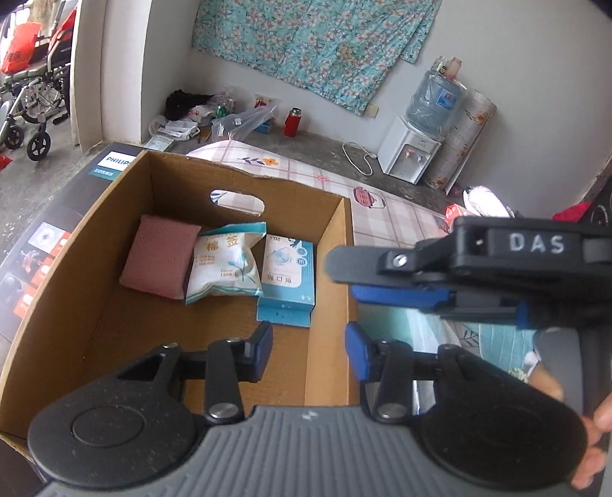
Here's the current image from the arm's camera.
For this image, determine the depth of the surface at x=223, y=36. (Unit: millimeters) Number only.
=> 1276
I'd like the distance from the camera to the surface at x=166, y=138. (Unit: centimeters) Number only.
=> 133.0
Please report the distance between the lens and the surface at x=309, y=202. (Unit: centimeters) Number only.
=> 37.7
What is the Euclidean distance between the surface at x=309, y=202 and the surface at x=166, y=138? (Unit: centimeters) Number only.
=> 136.8
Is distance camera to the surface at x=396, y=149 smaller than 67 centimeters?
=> nope
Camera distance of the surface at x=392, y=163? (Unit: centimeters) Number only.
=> 172.0
